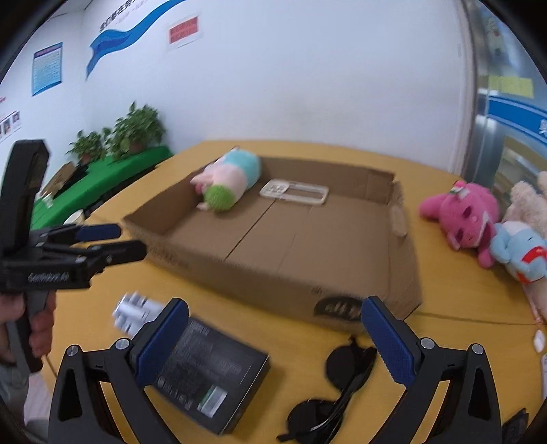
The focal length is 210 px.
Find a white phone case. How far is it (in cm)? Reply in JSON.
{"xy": [294, 191], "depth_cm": 48.8}
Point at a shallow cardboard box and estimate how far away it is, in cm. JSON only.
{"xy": [239, 273], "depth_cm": 23.5}
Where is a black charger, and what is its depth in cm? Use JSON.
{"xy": [212, 372], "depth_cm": 16.9}
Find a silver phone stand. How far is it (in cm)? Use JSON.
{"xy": [133, 313], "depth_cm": 23.8}
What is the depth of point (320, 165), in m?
0.464
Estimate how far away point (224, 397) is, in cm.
15.0
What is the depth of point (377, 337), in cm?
8.4
